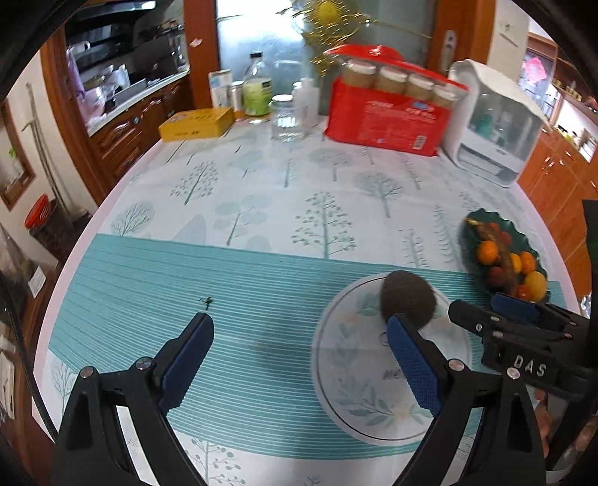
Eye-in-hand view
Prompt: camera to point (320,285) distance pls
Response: Somewhere near 26.1 cm.

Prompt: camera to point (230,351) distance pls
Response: Somewhere near 21.2 cm.

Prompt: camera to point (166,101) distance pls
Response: Somewhere near 127.8 cm.

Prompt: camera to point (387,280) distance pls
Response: Somewhere near 22.2 cm.

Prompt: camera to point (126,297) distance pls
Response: Somewhere near 23.5 cm.

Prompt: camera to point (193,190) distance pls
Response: Somewhere near 35.6 cm.

